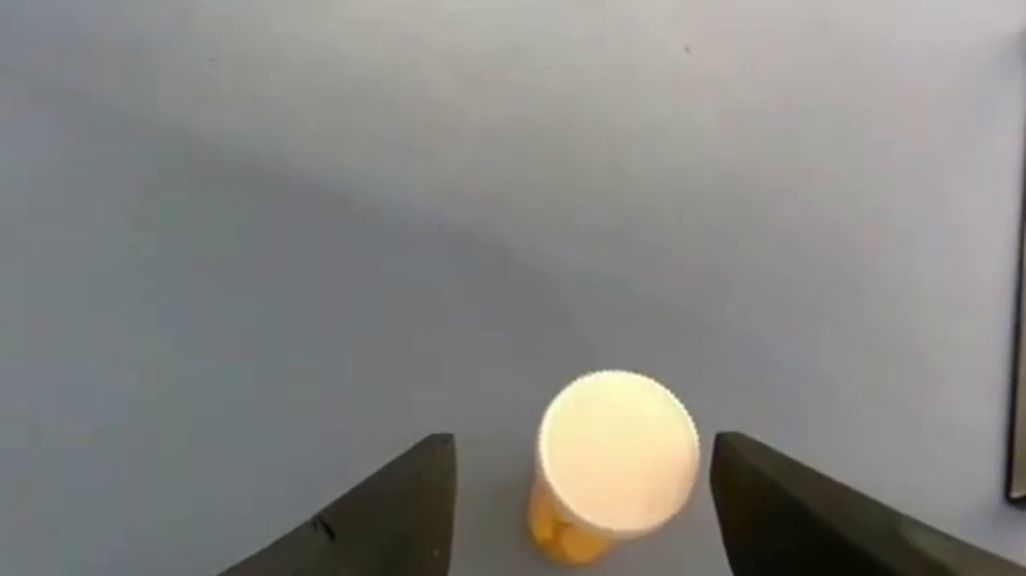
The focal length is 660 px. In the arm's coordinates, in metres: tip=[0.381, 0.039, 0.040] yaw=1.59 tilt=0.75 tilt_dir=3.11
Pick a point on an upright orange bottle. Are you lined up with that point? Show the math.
Upright orange bottle: at (607, 466)
Where the gripper would land if it went straight down: (601, 464)
Gap right in the image ≈ 0.000 m
Gap up in the image ≈ -0.002 m
Image right, in the arm's axes = (cos(yaw), sin(yaw)) = (cos(1.59), sin(1.59)) = (-0.019, 1.000)
Image up, in the arm's axes = (-sin(yaw), cos(yaw)) = (-1.000, -0.019)
Move = gap right · image right + gap up · image up = 0.000 · (-0.019, 1.000) + (-0.002) · (-1.000, -0.019) = (0.002, 0.000) m
Target = tip + move = (0.381, 0.039) + (0.002, 0.000) = (0.383, 0.039) m
Distance to move = √(0.002² + 0.000²) = 0.002 m
Lined up (within 0.02 m)? 0.002 < 0.02, so yes
